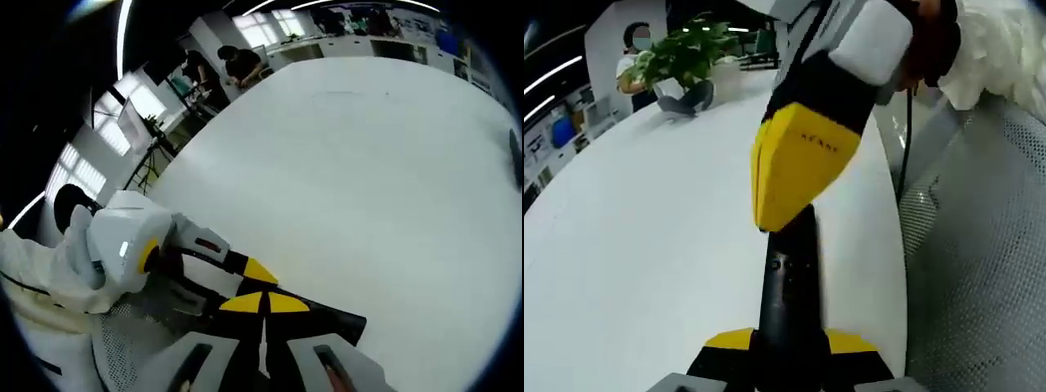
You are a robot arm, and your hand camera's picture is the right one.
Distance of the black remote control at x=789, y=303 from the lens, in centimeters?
10.5 centimeters
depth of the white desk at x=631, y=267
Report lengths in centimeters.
15.7 centimeters
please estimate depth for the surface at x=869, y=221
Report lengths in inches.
7.3 inches
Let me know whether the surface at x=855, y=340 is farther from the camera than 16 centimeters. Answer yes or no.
no
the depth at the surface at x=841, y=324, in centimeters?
11.7 centimeters
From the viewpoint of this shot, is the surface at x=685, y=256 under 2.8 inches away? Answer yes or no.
no
